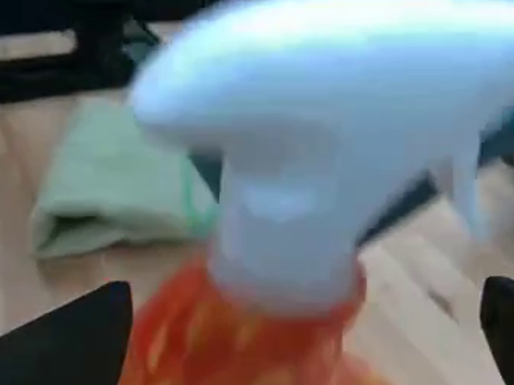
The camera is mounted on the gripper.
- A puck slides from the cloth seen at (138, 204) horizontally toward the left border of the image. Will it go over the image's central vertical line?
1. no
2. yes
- 1.
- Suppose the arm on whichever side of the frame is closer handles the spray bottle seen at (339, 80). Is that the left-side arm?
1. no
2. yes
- 1.
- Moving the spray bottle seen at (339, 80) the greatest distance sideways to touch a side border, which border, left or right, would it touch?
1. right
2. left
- 2.
